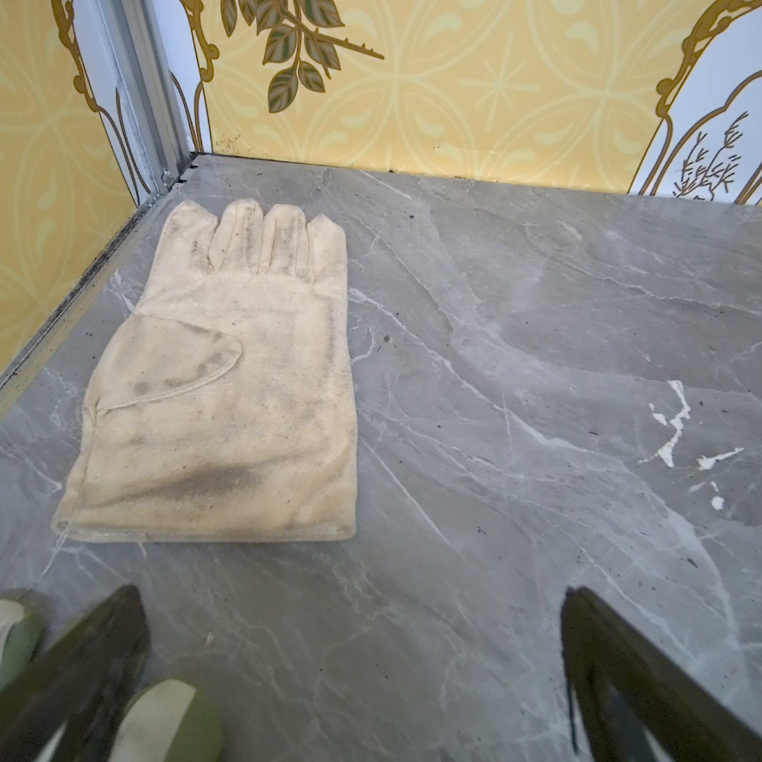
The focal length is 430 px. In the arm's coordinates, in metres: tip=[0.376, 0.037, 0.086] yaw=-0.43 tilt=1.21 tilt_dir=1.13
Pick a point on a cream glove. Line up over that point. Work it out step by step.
Cream glove: at (218, 411)
Going straight down, the gripper lands at: (343, 678)
Offset right in the picture ≈ -0.066 m
Offset up in the picture ≈ 0.108 m
Picture right, in the arm's axes = (cos(yaw), sin(yaw)) = (cos(-0.43), sin(-0.43)) = (0.909, -0.417)
Picture up, in the arm's axes = (-sin(yaw), cos(yaw)) = (0.417, 0.909)
Move = offset right × picture right + offset up × picture up = -0.066 × (0.909, -0.417) + 0.108 × (0.417, 0.909) = (-0.015, 0.126) m
New position = tip + move = (0.376, 0.037) + (-0.015, 0.126) = (0.361, 0.163) m
Length of the move = √((-0.015)² + 0.126²) = 0.127 m
Already lined up (within 0.02 m)? 0.127 ≥ 0.02, so no
